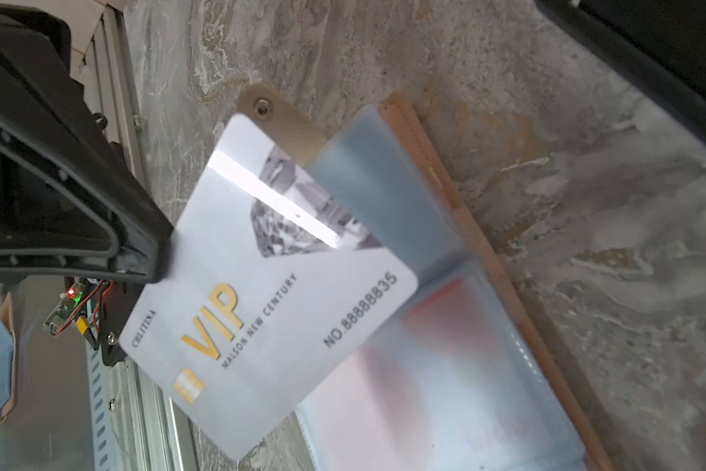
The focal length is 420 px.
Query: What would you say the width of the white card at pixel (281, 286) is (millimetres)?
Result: Side to side, the width of the white card at pixel (281, 286) is about 51 mm.
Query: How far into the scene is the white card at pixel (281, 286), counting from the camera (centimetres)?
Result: The camera is separated from the white card at pixel (281, 286) by 9.9 cm.
